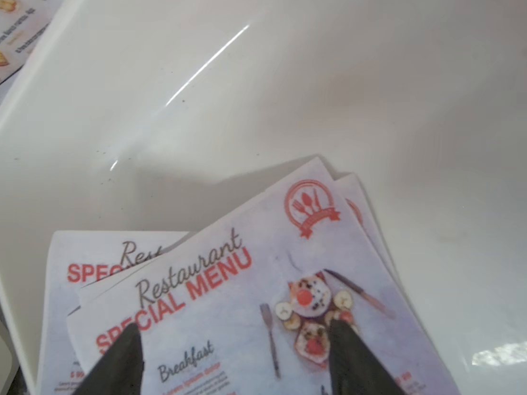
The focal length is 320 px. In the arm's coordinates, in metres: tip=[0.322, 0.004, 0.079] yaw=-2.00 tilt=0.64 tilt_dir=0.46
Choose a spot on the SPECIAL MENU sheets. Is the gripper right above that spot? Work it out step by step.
SPECIAL MENU sheets: at (220, 283)
Where the gripper would land: (306, 268)
Offset right in the image ≈ -0.039 m
Offset up in the image ≈ -0.011 m
Image right, in the arm's axes = (cos(yaw), sin(yaw)) = (cos(-2.00), sin(-2.00)) = (-0.416, -0.909)
Image up, in the arm's axes = (-sin(yaw), cos(yaw)) = (0.909, -0.416)
Move = offset right × image right + offset up × image up = -0.039 × (-0.416, -0.909) + (-0.011) × (0.909, -0.416) = (0.006, 0.040) m
New position = tip + move = (0.322, 0.004) + (0.006, 0.040) = (0.328, 0.044) m
Length of the move = √(0.006² + 0.040²) = 0.040 m
Lined up (within 0.02 m)? 0.040 ≥ 0.02, so no
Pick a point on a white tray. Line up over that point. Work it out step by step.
White tray: at (294, 25)
Where the gripper would land: (306, 268)
Offset right in the image ≈ -0.009 m
Offset up in the image ≈ 0.103 m
Image right, in the arm's axes = (cos(yaw), sin(yaw)) = (cos(-2.00), sin(-2.00)) = (-0.416, -0.909)
Image up, in the arm's axes = (-sin(yaw), cos(yaw)) = (0.909, -0.416)
Move = offset right × image right + offset up × image up = -0.009 × (-0.416, -0.909) + 0.103 × (0.909, -0.416) = (0.097, -0.035) m
New position = tip + move = (0.322, 0.004) + (0.097, -0.035) = (0.419, -0.031) m
Length of the move = √(0.097² + (-0.035)²) = 0.103 m
Lined up before the move (within 0.02 m)? 0.103 ≥ 0.02, so no
